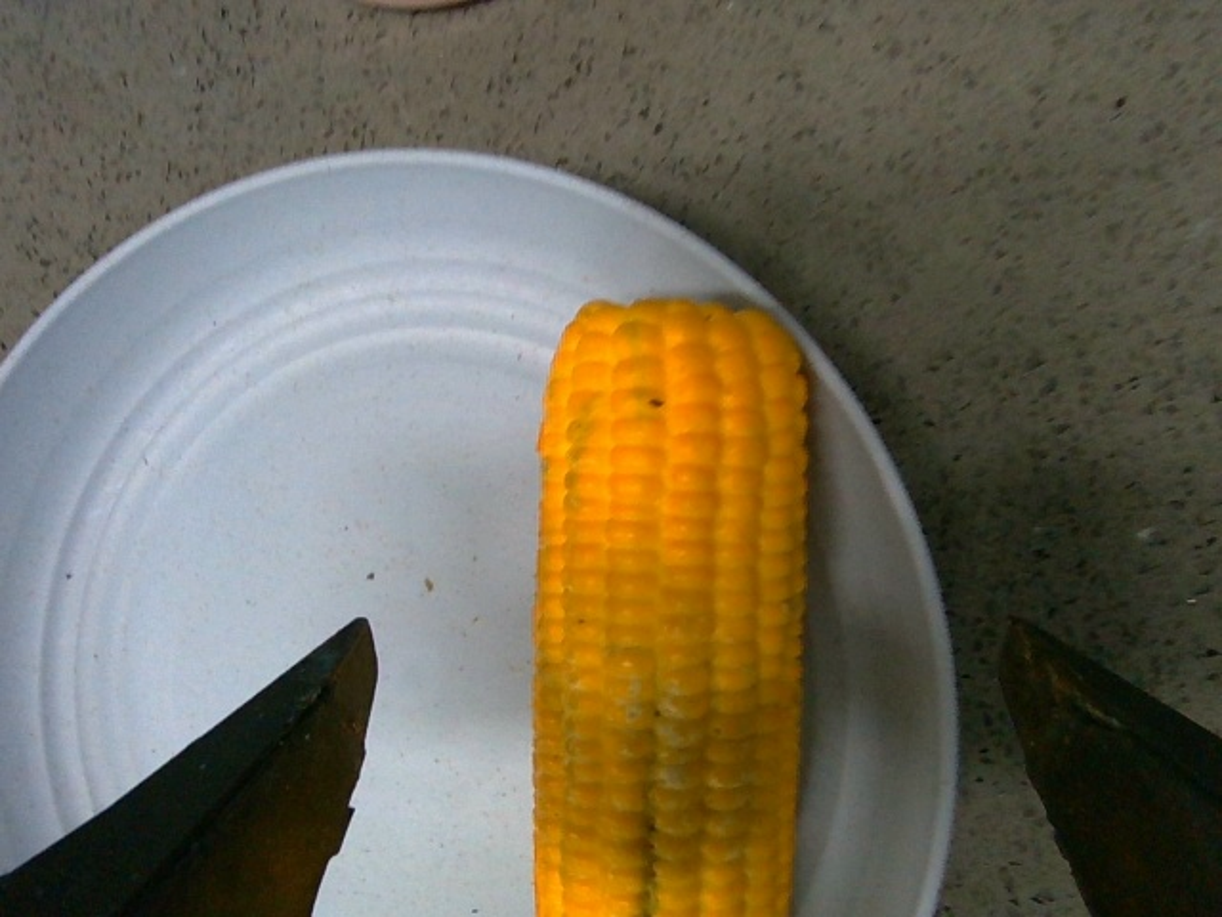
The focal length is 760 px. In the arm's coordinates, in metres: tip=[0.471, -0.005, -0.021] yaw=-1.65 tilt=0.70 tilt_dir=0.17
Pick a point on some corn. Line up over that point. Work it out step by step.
Corn: at (673, 434)
Spot straight below the gripper: (683, 631)
Error right in the picture ~ -0.001 m
Error up in the picture ~ 0.030 m
Picture right, in the arm's axes = (cos(yaw), sin(yaw)) = (cos(-1.65), sin(-1.65)) = (-0.079, -0.997)
Picture up, in the arm's axes = (-sin(yaw), cos(yaw)) = (0.997, -0.079)
Move = error right * picture right + error up * picture up = -0.001 * (-0.079, -0.997) + 0.030 * (0.997, -0.079) = (0.030, -0.001) m
Goal = tip + move = (0.471, -0.005) + (0.030, -0.001) = (0.501, -0.006) m
Length of the move = sqrt(0.030**2 + (-0.001)**2) = 0.030 m
Lined up to begin with (within 0.02 m)? 0.030 >= 0.02, so no
